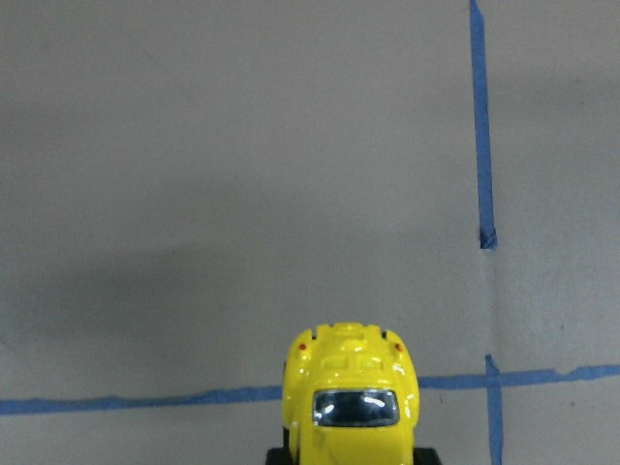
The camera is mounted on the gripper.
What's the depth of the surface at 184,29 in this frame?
Roughly 29.8 cm.

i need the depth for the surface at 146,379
Roughly 29.1 cm.

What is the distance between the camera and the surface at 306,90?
Roughly 30.4 cm.

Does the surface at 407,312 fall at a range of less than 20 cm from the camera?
No.

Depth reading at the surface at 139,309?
Roughly 29.2 cm.

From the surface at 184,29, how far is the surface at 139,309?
Roughly 18.7 cm.

